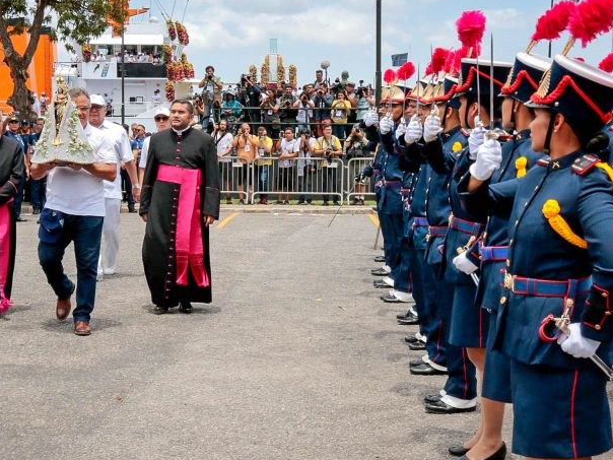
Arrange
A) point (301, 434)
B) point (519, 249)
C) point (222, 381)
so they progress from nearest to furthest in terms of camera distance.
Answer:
point (519, 249) < point (301, 434) < point (222, 381)

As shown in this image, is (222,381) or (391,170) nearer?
(222,381)

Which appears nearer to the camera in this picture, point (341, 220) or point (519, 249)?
point (519, 249)

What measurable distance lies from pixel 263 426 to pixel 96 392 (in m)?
1.39

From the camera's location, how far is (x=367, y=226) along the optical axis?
18.8 meters

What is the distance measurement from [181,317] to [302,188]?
45.5ft

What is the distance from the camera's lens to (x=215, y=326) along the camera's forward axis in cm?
908

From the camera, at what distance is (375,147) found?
46.2 ft

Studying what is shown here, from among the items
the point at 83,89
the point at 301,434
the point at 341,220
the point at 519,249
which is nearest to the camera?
the point at 519,249

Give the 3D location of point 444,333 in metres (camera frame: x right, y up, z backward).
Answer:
(0.95, -0.72, -6.83)

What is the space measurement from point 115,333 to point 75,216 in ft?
3.62

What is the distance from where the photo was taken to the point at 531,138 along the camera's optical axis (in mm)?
4406

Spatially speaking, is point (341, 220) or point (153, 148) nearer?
point (153, 148)

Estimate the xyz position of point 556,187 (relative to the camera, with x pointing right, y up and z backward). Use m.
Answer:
(0.97, 0.17, -3.87)

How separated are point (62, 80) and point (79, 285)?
6.18ft

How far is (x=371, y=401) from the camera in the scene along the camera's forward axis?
652cm

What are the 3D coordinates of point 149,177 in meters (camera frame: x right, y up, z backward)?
(-1.58, 0.53, -9.83)

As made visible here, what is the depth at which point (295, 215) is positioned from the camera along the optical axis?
21086 mm

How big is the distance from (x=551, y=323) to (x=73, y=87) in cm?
635

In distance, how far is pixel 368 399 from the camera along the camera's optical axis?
6.57m

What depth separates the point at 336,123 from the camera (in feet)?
79.2

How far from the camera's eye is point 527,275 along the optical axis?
3947 mm

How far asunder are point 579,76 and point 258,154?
64.7ft
